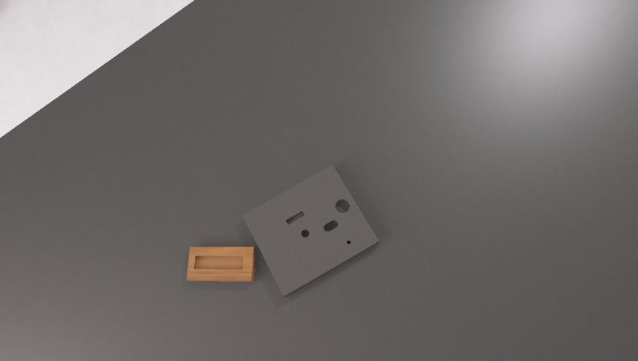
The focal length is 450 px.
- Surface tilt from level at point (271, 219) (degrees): 0
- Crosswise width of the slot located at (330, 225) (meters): 0.01
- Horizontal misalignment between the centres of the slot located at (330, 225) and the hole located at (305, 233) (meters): 0.03
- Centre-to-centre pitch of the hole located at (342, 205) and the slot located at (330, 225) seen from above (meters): 0.03
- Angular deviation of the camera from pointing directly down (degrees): 19
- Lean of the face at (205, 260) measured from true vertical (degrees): 90
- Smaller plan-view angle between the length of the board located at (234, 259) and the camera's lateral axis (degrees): 1
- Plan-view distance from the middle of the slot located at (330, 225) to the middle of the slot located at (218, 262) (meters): 0.13
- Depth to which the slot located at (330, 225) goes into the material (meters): 0.01
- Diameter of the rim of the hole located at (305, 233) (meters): 0.01
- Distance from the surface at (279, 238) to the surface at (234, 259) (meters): 0.06
